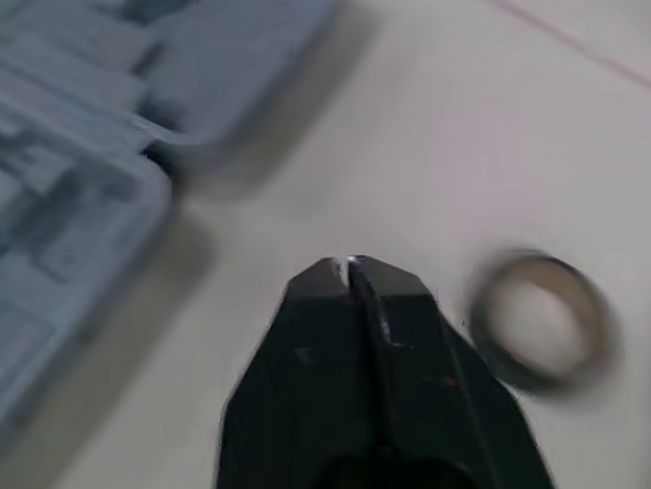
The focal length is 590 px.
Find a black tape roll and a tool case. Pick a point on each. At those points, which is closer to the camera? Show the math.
Black tape roll: at (537, 269), depth: about 19.1 cm
Tool case: at (35, 37), depth: about 21.8 cm
Depths: 19.1 < 21.8
Answer: black tape roll
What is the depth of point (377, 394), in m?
0.064
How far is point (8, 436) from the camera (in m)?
0.153
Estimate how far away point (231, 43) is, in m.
0.229
